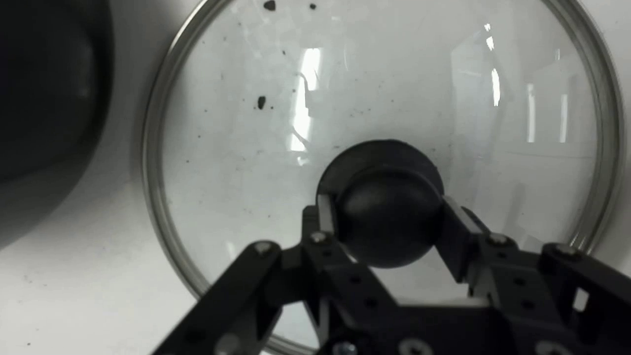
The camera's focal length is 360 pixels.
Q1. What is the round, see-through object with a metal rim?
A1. It is a glass lid, like one for a pot or pan.

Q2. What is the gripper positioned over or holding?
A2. The black knob

Q3. Quick sanity check: the dark knob at (392, 231) more than 300 mm out from the camera?
A3. No

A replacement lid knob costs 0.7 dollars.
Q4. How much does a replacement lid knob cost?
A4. A replacement lid knob costs 0.7 dollars.

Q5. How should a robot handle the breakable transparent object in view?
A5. Lift it gently and avoid knocking it

